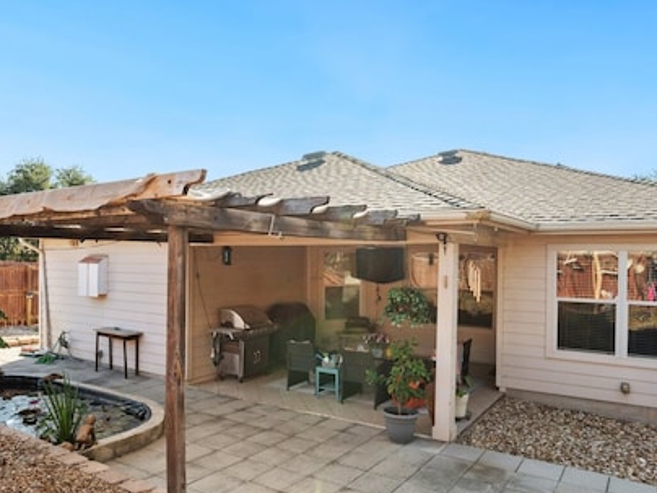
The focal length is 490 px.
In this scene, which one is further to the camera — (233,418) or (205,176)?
(233,418)

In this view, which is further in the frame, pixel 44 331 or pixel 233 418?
pixel 44 331

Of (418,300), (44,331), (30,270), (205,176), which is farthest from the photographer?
(30,270)

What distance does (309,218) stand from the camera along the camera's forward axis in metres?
4.65

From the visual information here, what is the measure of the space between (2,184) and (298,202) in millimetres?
25591

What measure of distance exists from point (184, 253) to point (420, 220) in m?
2.75

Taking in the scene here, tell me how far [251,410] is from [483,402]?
10.9 feet

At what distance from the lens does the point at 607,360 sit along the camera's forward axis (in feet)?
21.7

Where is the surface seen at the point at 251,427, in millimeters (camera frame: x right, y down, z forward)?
(-972, 2292, 6162)

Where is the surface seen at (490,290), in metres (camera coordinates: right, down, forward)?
(3.12, 0.85, 9.22)

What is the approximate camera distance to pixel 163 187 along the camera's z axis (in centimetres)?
297

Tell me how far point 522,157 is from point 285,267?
600 cm

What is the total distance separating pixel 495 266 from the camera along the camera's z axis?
912cm

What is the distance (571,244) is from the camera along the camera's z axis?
687 cm

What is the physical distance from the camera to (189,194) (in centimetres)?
325

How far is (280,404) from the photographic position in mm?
7118

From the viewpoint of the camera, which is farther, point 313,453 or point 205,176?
point 313,453

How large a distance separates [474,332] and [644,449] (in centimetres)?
406

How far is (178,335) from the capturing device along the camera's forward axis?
3.64m

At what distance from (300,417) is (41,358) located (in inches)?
246

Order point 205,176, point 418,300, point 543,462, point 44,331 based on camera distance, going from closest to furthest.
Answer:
point 205,176
point 543,462
point 418,300
point 44,331

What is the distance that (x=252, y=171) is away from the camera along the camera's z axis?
35.9 ft

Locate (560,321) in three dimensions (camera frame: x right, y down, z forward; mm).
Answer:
(3390, 1096, 6966)
